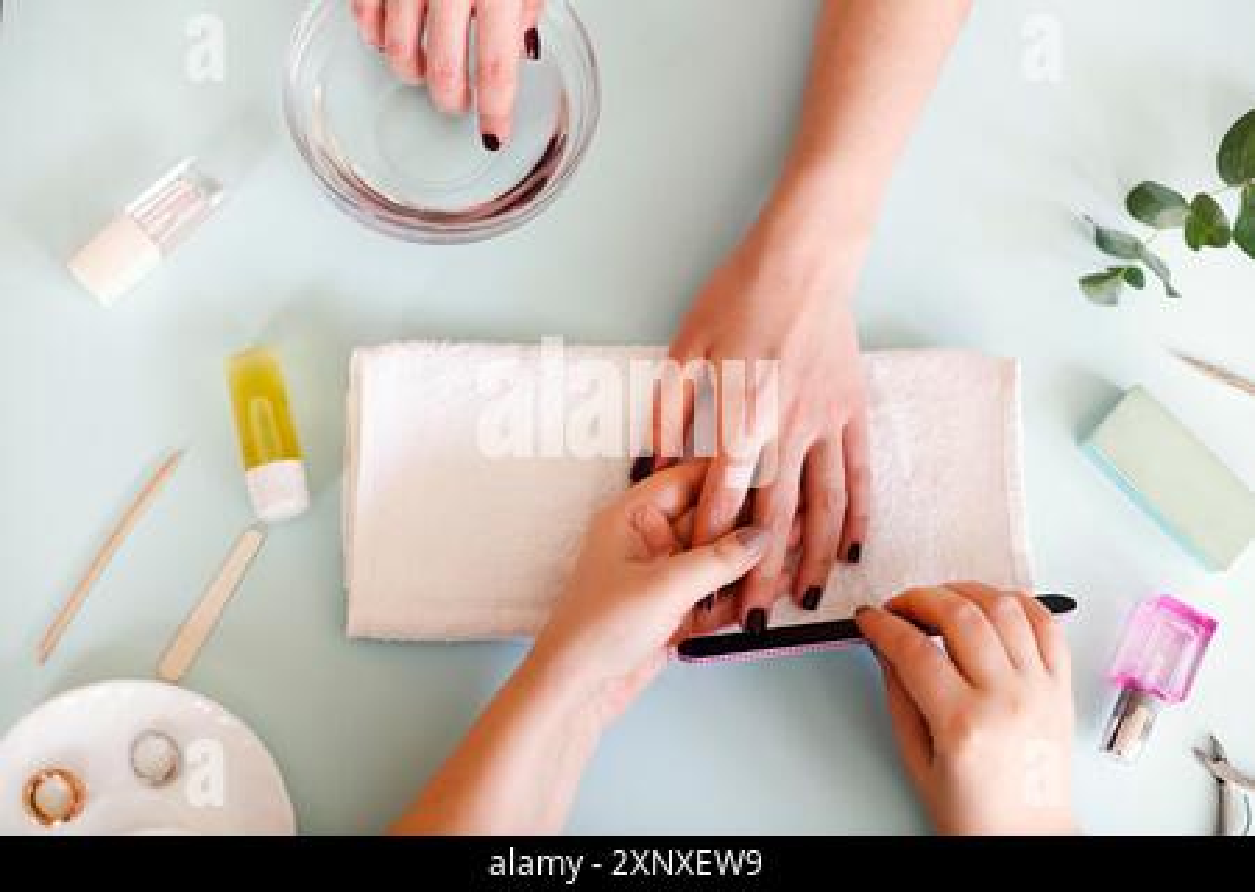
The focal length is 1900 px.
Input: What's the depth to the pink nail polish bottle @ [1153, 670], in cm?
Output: 86.5
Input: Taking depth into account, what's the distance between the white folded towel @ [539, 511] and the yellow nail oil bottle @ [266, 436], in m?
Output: 0.127
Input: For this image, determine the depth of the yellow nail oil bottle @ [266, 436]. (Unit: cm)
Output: 85.2
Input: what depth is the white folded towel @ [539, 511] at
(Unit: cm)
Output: 85.5
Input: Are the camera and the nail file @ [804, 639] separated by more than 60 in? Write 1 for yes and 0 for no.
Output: 0
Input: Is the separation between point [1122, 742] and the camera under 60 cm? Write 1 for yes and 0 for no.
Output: 0
